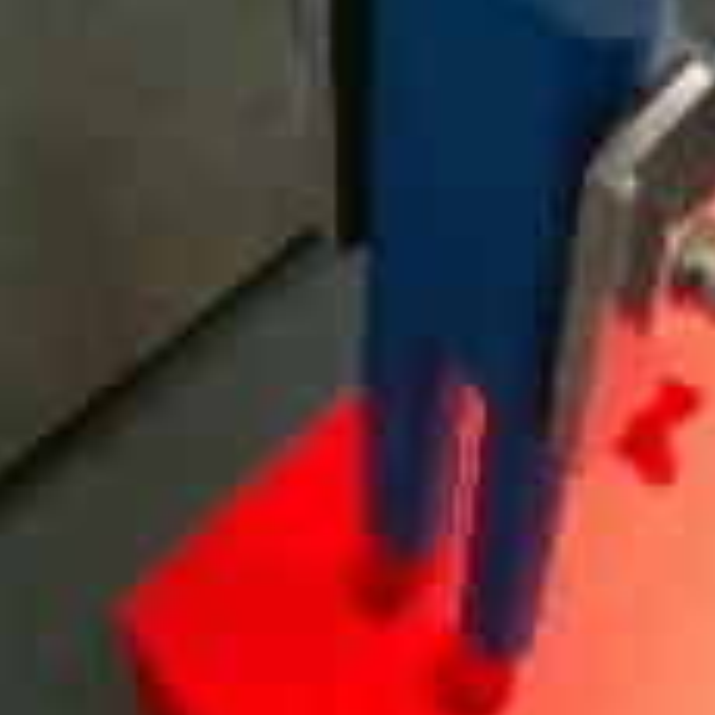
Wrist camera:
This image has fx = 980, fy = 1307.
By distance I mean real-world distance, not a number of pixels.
Give an estimate of the distance between the spot at pixel (531,550) and the spot at pixel (332,83). -> Estimated: 6.3 centimetres.
Estimate the distance from the camera to the spot at pixel (643,152). -> It's 11.0 centimetres away.
How far is the spot at pixel (401,475) from me, looking through this camera? -> The camera is 16.9 centimetres from the spot at pixel (401,475).
Estimate the true distance between the spot at pixel (643,152) and the spot at pixel (425,500). -> About 7.5 centimetres.
Tell me how far into the scene the spot at pixel (214,9) sits, measured from the camera. -> 29.3 centimetres from the camera.
